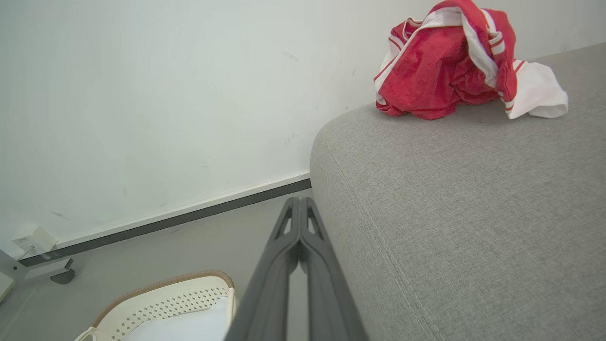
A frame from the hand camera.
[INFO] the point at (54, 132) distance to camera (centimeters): 61.4
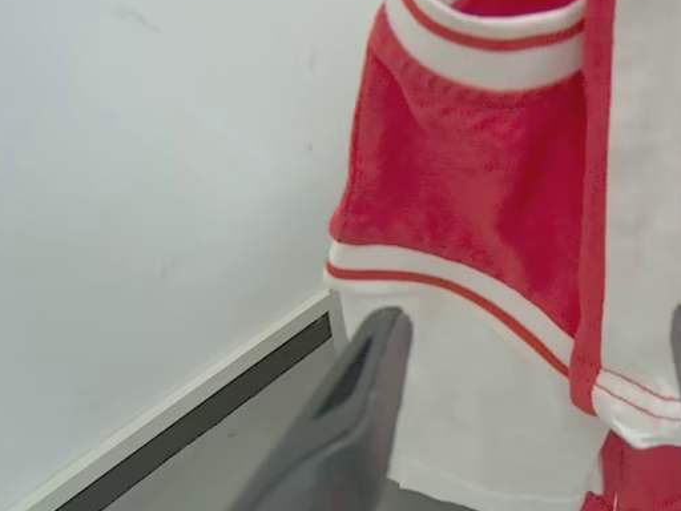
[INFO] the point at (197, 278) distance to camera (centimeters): 74.7
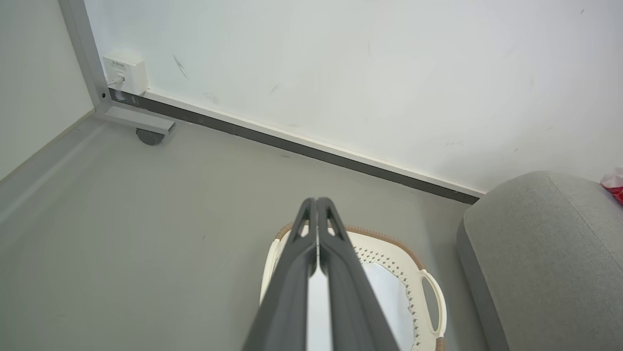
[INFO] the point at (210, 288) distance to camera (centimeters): 46.9
